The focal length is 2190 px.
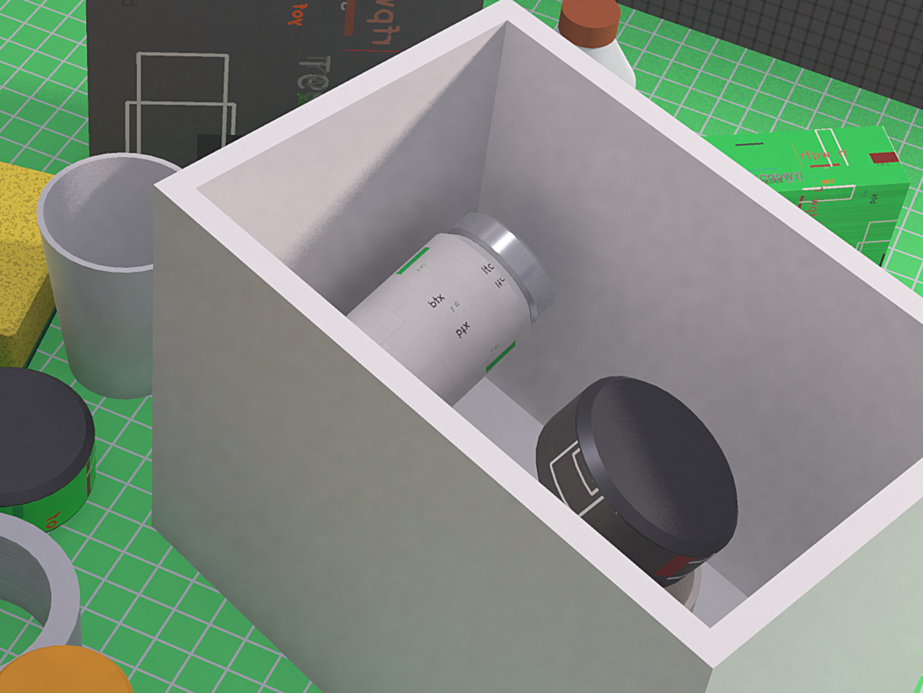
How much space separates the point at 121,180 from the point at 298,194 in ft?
0.54

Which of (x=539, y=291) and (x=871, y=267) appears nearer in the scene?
(x=871, y=267)

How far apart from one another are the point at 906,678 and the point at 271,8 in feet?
1.46

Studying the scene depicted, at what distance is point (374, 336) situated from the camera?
95.2 centimetres

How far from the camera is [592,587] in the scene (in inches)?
30.44

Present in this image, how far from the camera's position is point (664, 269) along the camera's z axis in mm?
968

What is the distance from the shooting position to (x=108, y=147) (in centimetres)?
114.3

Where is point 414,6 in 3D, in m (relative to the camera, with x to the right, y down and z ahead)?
(-0.023, -0.169, 1.094)

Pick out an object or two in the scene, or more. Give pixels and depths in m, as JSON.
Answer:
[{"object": "can", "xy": [641, 475], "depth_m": 0.871}]

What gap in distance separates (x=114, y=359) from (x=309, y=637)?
0.601 ft

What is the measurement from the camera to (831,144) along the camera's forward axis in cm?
99.7

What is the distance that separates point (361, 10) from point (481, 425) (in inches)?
8.47

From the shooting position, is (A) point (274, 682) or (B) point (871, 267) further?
(A) point (274, 682)

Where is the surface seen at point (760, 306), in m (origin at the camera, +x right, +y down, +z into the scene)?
(0.127, -0.017, 0.932)

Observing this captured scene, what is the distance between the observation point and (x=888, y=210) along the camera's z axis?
998mm

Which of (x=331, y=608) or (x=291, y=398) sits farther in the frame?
(x=331, y=608)

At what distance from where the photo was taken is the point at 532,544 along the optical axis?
2.590 ft

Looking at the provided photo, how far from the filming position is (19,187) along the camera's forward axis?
1118 millimetres
